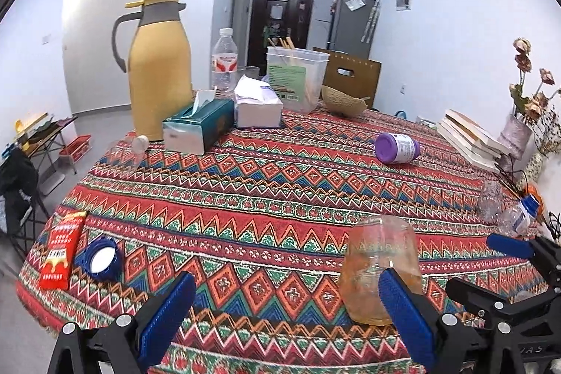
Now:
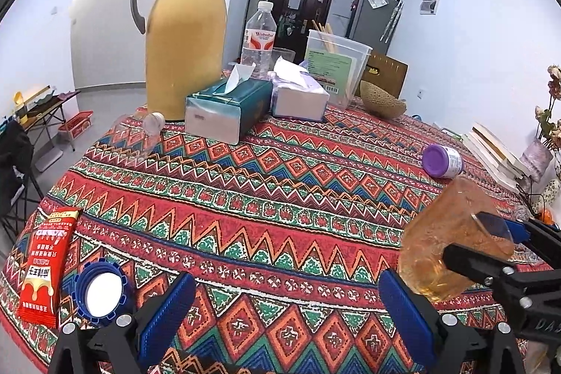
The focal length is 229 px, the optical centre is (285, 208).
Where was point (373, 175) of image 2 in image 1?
[319, 167]
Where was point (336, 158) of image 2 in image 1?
[285, 156]
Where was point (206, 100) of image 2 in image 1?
[176, 123]
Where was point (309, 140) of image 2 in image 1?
[264, 144]
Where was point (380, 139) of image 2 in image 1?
[336, 136]
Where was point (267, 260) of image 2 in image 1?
[213, 233]
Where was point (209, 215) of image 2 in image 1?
[177, 206]
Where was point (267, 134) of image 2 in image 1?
[229, 144]
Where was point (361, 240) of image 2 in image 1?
[293, 218]
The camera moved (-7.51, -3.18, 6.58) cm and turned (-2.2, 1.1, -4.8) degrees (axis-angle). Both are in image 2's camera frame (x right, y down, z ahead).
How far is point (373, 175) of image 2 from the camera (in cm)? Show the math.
Match in image 1: (319, 167)
Lens distortion: too large to triangulate
Estimated depth ≈ 32.3 cm
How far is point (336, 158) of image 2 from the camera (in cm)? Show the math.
Match in image 1: (285, 156)
Lens distortion: small
Corrected for the turn = (285, 156) rotated by (2.2, -1.1, 4.8) degrees = (285, 147)
Shift in x = 285 - 336 = -51 px
Pixels from centre = 285 - 285 = 0 px
Depth = (focal length · move right - pixels from centre · move ahead) / shift = (229 · (-7.51) - 0 · 6.58) / (-51) = (-1719.79 - 0) / (-51) = -1719.79 / (-51) = 33.7 cm
